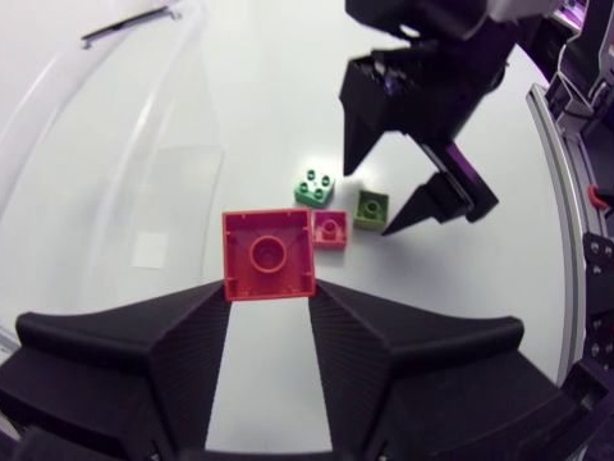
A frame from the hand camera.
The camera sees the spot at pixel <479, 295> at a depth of 255 mm.
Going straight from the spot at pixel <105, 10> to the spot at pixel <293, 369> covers 796 mm.
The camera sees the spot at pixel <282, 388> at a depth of 229 mm.
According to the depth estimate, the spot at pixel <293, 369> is 236 mm from the camera.
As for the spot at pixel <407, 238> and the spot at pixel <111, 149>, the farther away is the spot at pixel <111, 149>.
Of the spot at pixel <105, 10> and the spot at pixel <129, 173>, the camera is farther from the spot at pixel <105, 10>.
